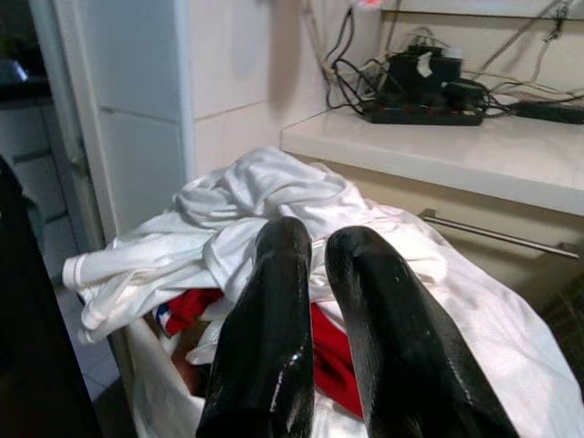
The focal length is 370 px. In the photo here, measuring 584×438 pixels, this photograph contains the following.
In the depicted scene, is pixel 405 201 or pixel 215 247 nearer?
pixel 215 247

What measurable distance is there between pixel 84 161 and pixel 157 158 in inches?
4.36

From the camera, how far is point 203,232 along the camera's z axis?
322 millimetres

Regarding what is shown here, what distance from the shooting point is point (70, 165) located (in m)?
0.468

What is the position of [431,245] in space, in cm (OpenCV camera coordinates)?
(12.5, 2.7, 31.9)

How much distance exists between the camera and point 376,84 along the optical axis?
0.803 m

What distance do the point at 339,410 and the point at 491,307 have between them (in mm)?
159

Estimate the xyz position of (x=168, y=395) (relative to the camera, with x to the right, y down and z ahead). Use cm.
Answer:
(-8.1, 12.3, 24.6)

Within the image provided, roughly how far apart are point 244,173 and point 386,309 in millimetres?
271

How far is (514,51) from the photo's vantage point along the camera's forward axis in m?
0.810

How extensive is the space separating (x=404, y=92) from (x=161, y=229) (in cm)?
61.3

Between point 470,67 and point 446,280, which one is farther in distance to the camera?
point 470,67

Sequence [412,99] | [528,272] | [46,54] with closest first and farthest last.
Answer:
[46,54]
[528,272]
[412,99]

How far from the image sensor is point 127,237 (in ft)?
1.098

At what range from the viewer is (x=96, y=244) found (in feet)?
1.729

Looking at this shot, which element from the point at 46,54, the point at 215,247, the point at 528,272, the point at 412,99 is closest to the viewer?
the point at 215,247

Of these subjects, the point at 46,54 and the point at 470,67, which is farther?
the point at 470,67

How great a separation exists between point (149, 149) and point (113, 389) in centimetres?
62.8

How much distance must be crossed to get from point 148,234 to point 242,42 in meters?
0.259

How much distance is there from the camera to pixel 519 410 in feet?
0.771

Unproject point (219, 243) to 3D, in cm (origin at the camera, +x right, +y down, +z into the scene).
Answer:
(-5.5, 2.3, 29.4)

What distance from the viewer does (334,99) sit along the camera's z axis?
2.436ft

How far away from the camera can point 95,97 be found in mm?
429
